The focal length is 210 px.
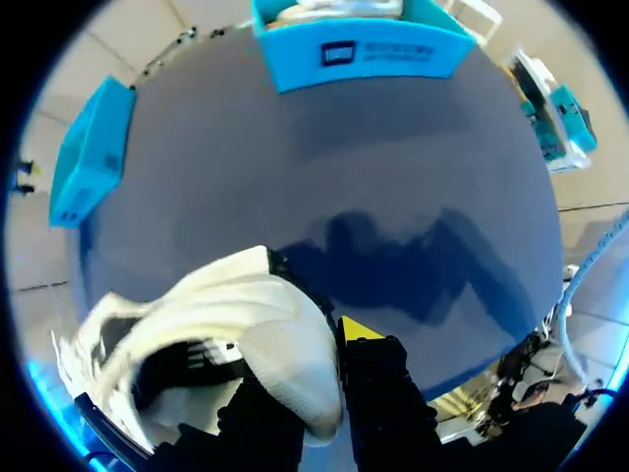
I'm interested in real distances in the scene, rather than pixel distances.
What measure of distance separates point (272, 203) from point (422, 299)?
0.880ft

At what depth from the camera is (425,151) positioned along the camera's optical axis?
0.29 metres

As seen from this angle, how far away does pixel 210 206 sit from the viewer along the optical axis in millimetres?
283

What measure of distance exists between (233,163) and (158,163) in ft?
0.60

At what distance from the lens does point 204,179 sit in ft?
0.93

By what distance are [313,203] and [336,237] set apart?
0.192ft

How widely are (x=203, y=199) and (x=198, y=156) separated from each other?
0.08 metres

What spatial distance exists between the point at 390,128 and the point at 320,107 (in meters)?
0.12

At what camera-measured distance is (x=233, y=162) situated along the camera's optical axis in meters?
0.28

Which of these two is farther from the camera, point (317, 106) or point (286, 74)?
point (317, 106)

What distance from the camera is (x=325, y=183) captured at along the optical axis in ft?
0.94

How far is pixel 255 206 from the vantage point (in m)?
0.28

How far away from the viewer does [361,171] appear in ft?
0.95

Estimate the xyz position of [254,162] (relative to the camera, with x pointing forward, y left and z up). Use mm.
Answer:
(285, 113, 121)

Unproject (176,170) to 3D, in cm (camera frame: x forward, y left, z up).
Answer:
(28.1, 27.1, 12.8)

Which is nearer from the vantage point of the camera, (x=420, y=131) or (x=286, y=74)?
(x=286, y=74)

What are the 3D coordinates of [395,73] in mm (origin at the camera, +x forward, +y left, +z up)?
(278, -127, 318)

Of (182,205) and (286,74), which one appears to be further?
(182,205)

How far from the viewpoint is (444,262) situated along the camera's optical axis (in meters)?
0.29

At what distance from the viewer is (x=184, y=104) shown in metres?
0.28

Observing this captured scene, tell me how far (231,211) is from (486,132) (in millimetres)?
516
